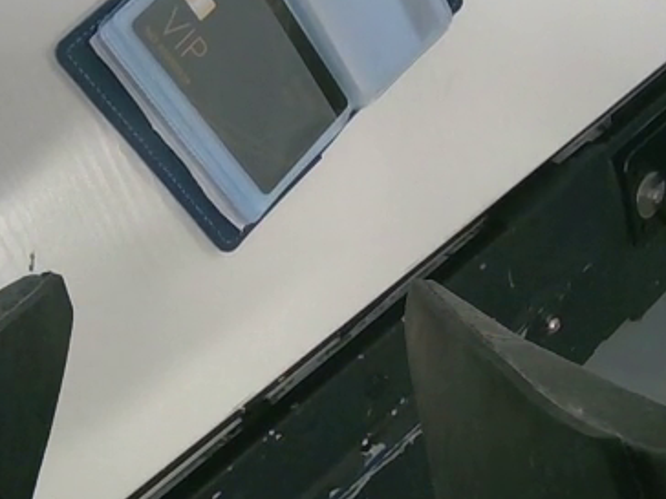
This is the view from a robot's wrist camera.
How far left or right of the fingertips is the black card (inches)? left 0.3 inches
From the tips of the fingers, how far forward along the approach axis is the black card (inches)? 5.1 inches
